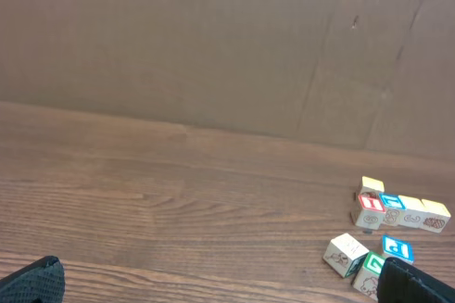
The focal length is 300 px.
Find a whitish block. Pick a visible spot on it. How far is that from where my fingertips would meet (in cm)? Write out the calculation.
Where the fingertips would meet: at (213, 274), depth ≈ 9.5 cm
Whitish block: at (344, 256), depth ≈ 31.1 cm
Ahead = object depth - fingertip depth = 31.1 - 9.5 = 21.6 cm
Right of the fingertips ≈ 13.3 cm
Down from the fingertips ≈ 5.8 cm
Distance = √(ahead² + right² + down²) = √(21.6² + 13.3² + 5.8²) = 26.0 cm
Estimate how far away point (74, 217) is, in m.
0.343
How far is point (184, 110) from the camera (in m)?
0.602
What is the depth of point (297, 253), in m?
0.340
